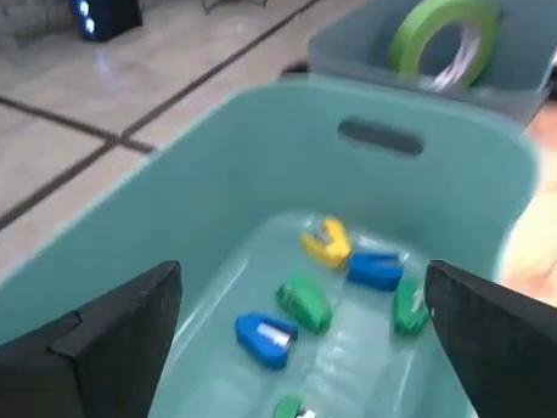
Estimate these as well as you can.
Input: At a constant speed, which of the green tape roll located at (453, 6) or the blue stapler located at (265, 334) would the camera reach later if heading straight for it?
a. the green tape roll
b. the blue stapler
Output: a. the green tape roll
Input: Suppose someone insists the green tape roll located at (453, 6) is not farther from the camera than the blue stapler located at (265, 334). Are they right or wrong?
a. right
b. wrong
Output: b. wrong
Input: Sliding the green tape roll located at (453, 6) straight sideways in the image until it meets the blue stapler located at (265, 334), which direction would it travel: right or left?
a. left
b. right
Output: a. left
Input: If the arm swaps the places of the blue stapler located at (265, 334) and the green tape roll located at (453, 6), which way does the green tape roll located at (453, 6) travel in the image, left or right?
a. left
b. right
Output: a. left
